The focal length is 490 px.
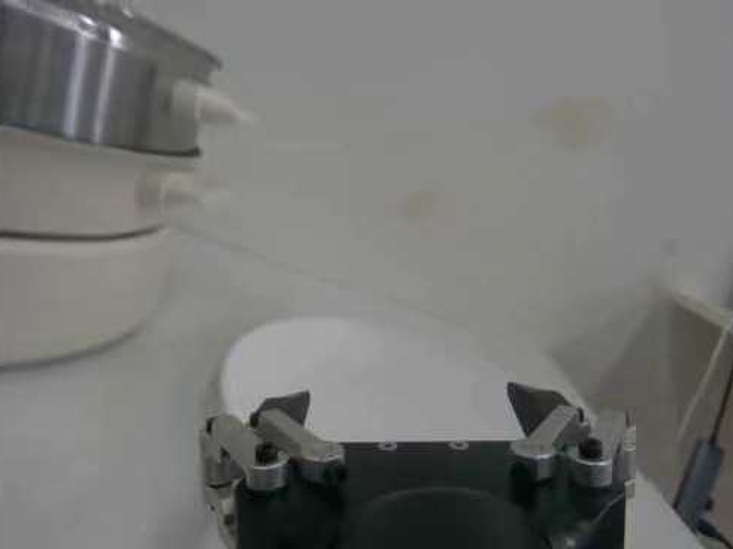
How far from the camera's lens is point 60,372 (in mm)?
327

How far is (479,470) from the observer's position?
150 mm

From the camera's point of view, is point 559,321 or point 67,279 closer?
point 67,279

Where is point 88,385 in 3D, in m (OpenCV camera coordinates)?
(-0.179, 0.072, 0.323)

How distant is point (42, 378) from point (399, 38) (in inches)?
22.04

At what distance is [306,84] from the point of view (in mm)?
662

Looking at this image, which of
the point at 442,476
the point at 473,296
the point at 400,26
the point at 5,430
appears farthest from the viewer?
the point at 473,296

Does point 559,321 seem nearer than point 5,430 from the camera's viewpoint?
No

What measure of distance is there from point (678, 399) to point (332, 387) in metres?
0.63

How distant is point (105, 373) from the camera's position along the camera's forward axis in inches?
13.39

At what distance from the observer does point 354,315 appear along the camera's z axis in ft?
1.98

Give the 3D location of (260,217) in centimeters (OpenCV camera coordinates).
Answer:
(-14.6, -8.0, 69.3)

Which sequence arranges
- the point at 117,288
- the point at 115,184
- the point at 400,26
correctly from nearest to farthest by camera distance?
the point at 115,184, the point at 117,288, the point at 400,26

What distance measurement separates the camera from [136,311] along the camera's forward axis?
1.232 ft

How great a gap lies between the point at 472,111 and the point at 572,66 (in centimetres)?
14.7

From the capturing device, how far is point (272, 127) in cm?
67.2

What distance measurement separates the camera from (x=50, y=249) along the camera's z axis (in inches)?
11.43

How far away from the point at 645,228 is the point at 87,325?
70.4cm

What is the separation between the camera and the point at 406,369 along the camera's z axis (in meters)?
0.49

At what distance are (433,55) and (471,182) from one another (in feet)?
0.57

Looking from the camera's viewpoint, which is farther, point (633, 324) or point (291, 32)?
point (633, 324)

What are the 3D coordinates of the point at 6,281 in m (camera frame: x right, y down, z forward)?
(-0.200, 0.004, 0.281)

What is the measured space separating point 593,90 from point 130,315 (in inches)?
24.88
